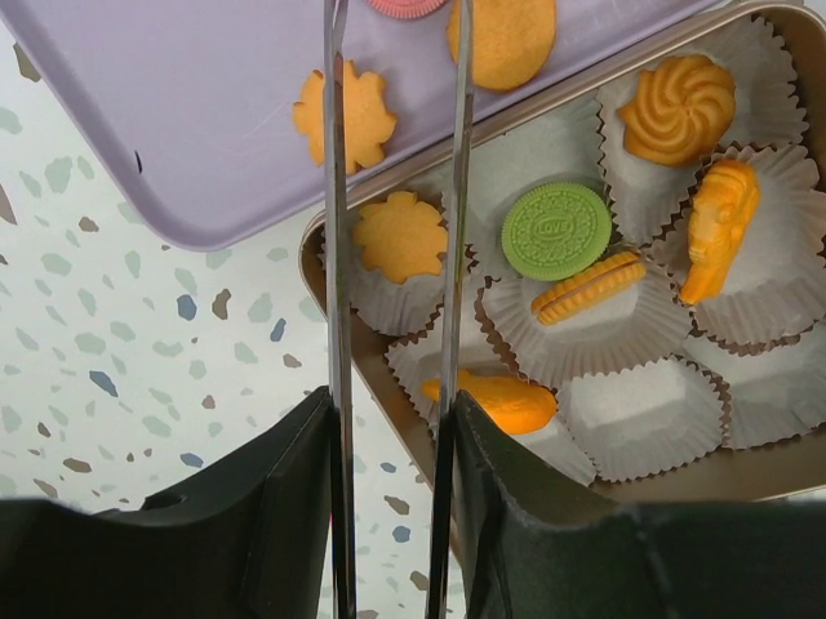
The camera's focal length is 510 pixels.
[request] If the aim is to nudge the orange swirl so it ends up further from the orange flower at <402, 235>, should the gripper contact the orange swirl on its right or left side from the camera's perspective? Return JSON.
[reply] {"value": "left"}
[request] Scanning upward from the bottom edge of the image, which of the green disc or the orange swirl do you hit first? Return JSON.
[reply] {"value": "the green disc"}
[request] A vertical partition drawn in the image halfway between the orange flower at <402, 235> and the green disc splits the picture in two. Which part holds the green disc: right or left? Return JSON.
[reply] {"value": "right"}
